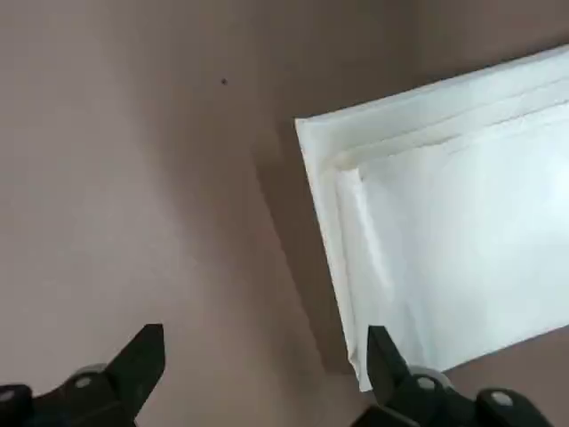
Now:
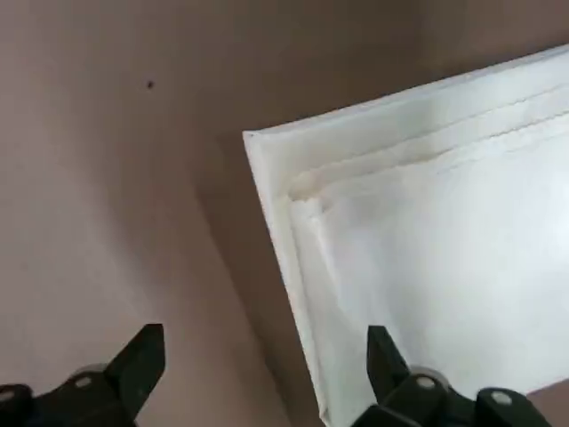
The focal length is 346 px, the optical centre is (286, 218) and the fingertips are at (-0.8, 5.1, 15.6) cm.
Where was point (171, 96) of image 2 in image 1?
[239, 91]
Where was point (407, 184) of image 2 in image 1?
[425, 162]
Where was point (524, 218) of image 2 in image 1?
[522, 192]
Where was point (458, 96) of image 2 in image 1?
[465, 91]
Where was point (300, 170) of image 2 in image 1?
[339, 150]
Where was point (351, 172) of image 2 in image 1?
[380, 152]
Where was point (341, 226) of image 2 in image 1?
[374, 194]
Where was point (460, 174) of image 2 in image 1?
[469, 154]
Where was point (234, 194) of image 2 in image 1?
[286, 169]
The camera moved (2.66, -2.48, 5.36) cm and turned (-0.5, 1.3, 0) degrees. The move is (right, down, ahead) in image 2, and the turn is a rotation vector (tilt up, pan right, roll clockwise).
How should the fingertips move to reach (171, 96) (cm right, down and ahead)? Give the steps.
Same point in image 1: (239, 91)
Lens distortion: small
With the camera's turn undone = (239, 91) rotated by (0.5, -1.3, 0) degrees = (231, 87)
Disparity in x = 231 - 171 = 60 px
Pixels from centre = 231 - 286 = -55 px
Depth = (focal length · move right - pixels from centre · move ahead) / disparity = (346 · 2.66 - (-55) · 5.36) / 60 = (920.36 - (-294.8)) / 60 = 1215.16 / 60 = 20.3 cm
Right of the camera = (x - centre x) · depth / focal length = (171 - 286) · 20.3 / 346 = -6.7 cm
Down from the camera = (y - centre y) · depth / focal length = (96 - 218) · 20.3 / 346 = -7.2 cm
Offset = (right, down, depth) - fingertips = (-6.7, -7.2, 20.3) - (-0.8, 5.1, 15.6) = (-5.9, -12.3, 4.7) cm
Between the fingers? no
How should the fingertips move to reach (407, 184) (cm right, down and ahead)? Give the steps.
Same point in image 1: (425, 162)
Lens distortion: small
With the camera's turn undone = (425, 162) rotated by (0.5, -1.3, 0) degrees = (416, 159)
Disparity in y = 159 - 184 = -25 px
Pixels from centre = 159 - 218 = -59 px
Depth = (focal length · move down - pixels from centre · move ahead) / disparity = (346 · (-2.48) - (-59) · 5.36) / (-25) = (-858.08 - (-316.24)) / (-25) = -541.84 / (-25) = 21.7 cm
Right of the camera = (x - centre x) · depth / focal length = (407 - 286) · 21.7 / 346 = 7.6 cm
Down from the camera = (y - centre y) · depth / focal length = (184 - 218) · 21.7 / 346 = -2.1 cm
Offset = (right, down, depth) - fingertips = (7.6, -2.1, 21.7) - (-0.8, 5.1, 15.6) = (8.4, -7.2, 6.1) cm
Between the fingers? no
